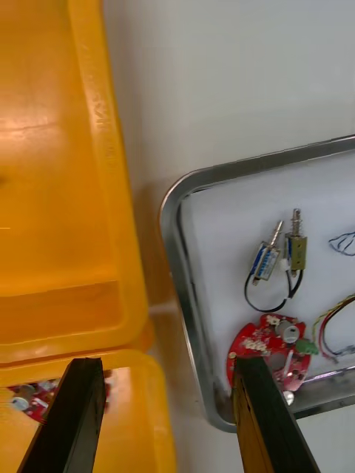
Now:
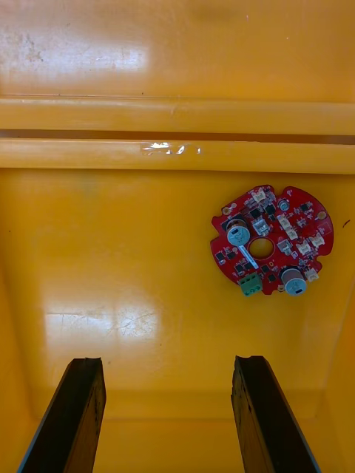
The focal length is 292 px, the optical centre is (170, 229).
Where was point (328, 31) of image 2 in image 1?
[48, 243]
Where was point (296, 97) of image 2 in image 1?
[42, 288]
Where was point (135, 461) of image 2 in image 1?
out of view
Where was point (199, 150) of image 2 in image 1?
out of view
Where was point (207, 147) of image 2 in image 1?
out of view
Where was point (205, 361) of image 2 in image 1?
out of view
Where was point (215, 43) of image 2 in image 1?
out of view
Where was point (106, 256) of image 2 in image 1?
out of view
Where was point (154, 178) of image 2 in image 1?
out of view
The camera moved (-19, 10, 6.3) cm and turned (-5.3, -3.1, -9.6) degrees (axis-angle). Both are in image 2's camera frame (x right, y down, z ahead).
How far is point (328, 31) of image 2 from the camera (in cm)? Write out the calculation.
Same point in image 1: (48, 243)
Lens distortion: small
Corrected for the turn = (48, 243) rotated by (5.3, 3.1, 9.6) degrees = (67, 197)
Parallax in x = 67 − 328 = -261 px
Pixels from centre = 67 − 170 = -103 px
Depth = (focal length × move right − pixels from centre × move ahead) ÷ parallax = (292 × (-19) − (-103) × 6.3) ÷ (-261) = (-5548 − (-648.9)) ÷ (-261) = -4899.1 ÷ (-261) = 18.8 cm
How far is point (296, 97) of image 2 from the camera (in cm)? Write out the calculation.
Same point in image 1: (42, 288)
Lens distortion: small
Corrected for the turn = (42, 288) rotated by (5.3, 3.1, 9.6) degrees = (56, 239)
Parallax in x = 56 − 296 = -240 px
Pixels from centre = 56 − 170 = -114 px
Depth = (focal length × move right − pixels from centre × move ahead) ÷ parallax = (292 × (-19) − (-114) × 6.3) ÷ (-240) = (-5548 − (-718.2)) ÷ (-240) = -4829.8 ÷ (-240) = 20.1 cm
